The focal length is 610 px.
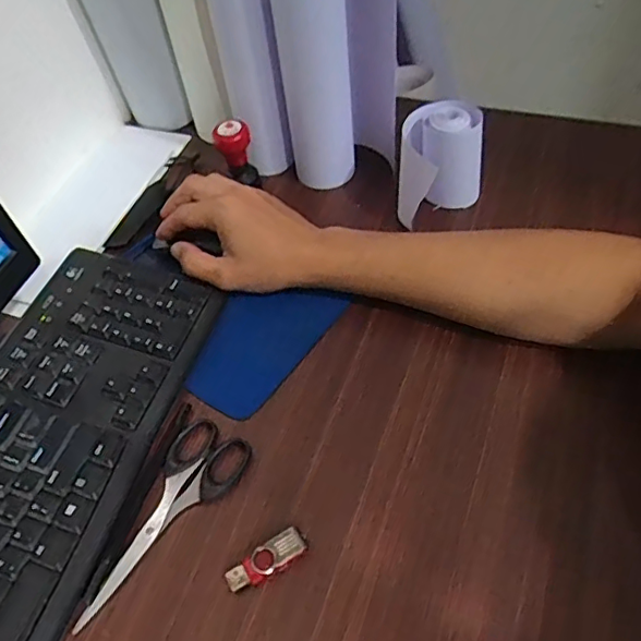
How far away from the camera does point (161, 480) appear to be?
42.9cm

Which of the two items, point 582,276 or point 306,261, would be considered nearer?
point 582,276

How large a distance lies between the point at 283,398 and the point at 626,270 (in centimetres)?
26.4

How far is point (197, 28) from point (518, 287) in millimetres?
374

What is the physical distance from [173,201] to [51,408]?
20.5cm

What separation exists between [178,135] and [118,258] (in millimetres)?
205

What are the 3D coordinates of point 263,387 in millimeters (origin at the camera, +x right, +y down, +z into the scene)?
(-45, 53, 481)

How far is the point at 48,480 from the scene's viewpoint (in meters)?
0.417

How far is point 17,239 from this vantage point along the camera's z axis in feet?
1.475

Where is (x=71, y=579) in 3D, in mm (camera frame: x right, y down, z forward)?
(-157, 163, 385)

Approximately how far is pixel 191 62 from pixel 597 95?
2.495 ft

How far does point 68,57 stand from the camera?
0.613 metres

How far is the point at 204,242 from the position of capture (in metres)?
0.534

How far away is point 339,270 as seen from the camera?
1.625 ft

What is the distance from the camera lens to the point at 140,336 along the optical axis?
1.603 feet

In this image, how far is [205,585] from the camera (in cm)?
38.7

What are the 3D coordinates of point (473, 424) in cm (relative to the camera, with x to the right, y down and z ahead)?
(11.1, 7.6, 44.5)

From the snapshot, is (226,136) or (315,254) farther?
(226,136)

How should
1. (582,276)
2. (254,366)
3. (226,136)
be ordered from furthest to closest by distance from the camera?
(226,136) → (254,366) → (582,276)

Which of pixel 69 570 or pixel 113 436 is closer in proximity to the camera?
pixel 69 570

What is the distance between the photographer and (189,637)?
371 mm

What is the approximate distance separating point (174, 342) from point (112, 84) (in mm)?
352

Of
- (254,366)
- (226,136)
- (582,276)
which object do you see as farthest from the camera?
(226,136)
